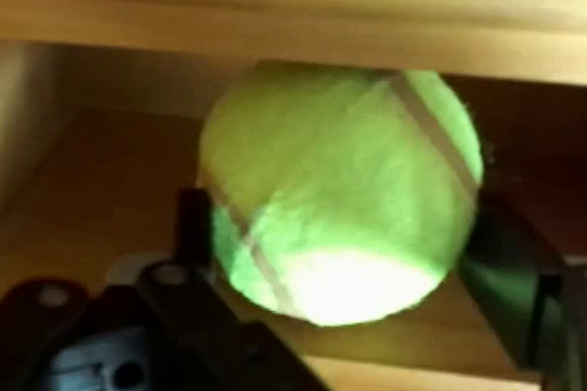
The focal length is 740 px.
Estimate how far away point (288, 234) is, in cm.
15.1
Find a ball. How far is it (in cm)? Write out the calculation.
Pixel: (341, 187)
Edge pixels: (208, 189), (477, 204)
Span in pixels = √((477 - 208)² + (204 - 189)²) = 269 px
Real span ≈ 5.6 cm
Distance from the camera = focal length · real span / span in pixels = 740 · 5.6 / 269 = 15.4 cm
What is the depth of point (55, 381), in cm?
10.6
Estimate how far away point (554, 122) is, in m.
0.275
